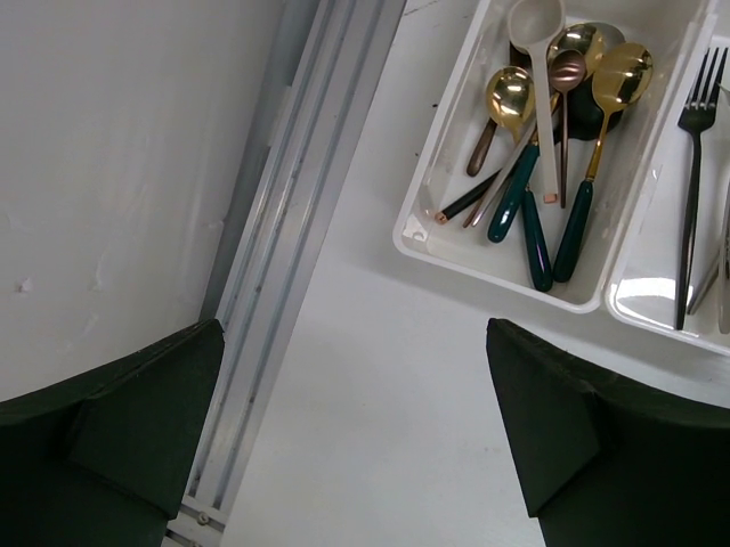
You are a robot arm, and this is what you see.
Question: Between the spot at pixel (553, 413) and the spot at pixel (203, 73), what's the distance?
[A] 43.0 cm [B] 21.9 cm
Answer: [A] 43.0 cm

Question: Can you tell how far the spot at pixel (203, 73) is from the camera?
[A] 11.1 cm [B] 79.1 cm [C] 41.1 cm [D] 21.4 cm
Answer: [C] 41.1 cm

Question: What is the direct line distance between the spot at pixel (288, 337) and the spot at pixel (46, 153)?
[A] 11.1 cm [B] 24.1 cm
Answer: [B] 24.1 cm

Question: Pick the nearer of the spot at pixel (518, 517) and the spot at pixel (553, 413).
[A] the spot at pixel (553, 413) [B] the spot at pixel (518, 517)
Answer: [A] the spot at pixel (553, 413)

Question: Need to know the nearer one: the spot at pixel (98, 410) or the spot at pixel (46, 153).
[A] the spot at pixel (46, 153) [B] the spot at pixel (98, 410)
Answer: [B] the spot at pixel (98, 410)

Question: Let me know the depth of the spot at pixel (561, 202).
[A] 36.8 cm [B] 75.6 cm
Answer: [A] 36.8 cm

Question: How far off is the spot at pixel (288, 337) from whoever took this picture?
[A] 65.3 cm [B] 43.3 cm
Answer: [B] 43.3 cm

